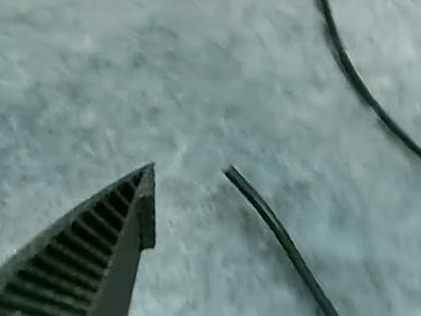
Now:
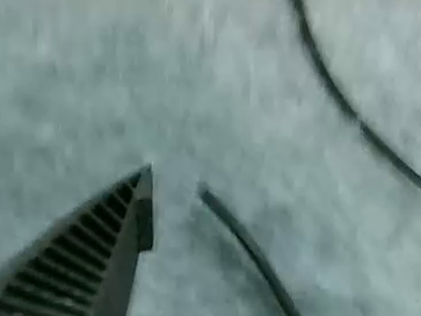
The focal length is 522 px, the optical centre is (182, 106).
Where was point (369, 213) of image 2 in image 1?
[383, 193]
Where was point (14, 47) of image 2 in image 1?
[60, 40]
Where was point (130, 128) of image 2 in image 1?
[164, 113]
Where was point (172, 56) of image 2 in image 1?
[202, 48]
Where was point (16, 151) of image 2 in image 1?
[63, 133]
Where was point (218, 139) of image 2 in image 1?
[244, 124]
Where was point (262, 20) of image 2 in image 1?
[286, 15]
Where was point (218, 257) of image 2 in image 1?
[243, 230]
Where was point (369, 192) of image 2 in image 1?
[384, 173]
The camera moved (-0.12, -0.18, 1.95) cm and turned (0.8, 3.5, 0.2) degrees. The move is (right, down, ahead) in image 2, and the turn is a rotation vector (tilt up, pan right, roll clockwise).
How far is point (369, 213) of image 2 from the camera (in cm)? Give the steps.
Same point in image 1: (383, 193)
Lens distortion: small
With the camera's turn undone = (383, 193) rotated by (-0.8, -3.5, -0.2) degrees = (348, 198)
Shift in x = 348 − 369 = -21 px
Pixels from centre = 348 − 182 = 166 px
Depth = (focal length × move right − pixels from centre × move ahead) / shift = (522 × (-0.12) − 166 × 1.95) / (-21) = (-62.64 − 323.7) / (-21) = -386.34 / (-21) = 18.4 cm
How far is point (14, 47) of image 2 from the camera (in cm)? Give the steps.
Same point in image 1: (60, 40)
Lens distortion: small
With the camera's turn undone = (60, 40) rotated by (-0.8, -3.5, -0.2) degrees = (26, 47)
Shift in x = 26 − 14 = 12 px
Pixels from centre = 26 − 182 = -156 px
Depth = (focal length × move right − pixels from centre × move ahead) / shift = (522 × (-0.12) − (-156) × 1.95) / 12 = (-62.64 − (-304.2)) / 12 = 241.56 / 12 = 20.1 cm
